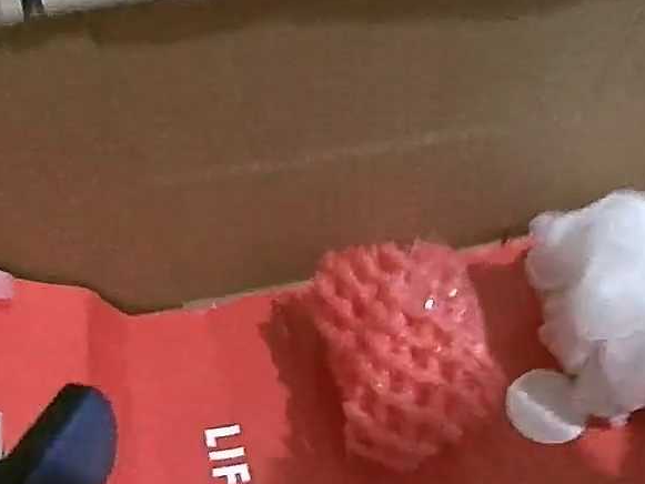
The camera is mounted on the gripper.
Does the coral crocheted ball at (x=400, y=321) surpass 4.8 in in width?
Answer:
no
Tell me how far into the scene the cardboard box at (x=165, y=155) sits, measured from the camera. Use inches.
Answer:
About 9.1 in from the camera.
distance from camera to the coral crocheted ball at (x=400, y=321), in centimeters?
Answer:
Close to 21.7 cm.
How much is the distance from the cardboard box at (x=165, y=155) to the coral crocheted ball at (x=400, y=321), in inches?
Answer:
roughly 3.9 in
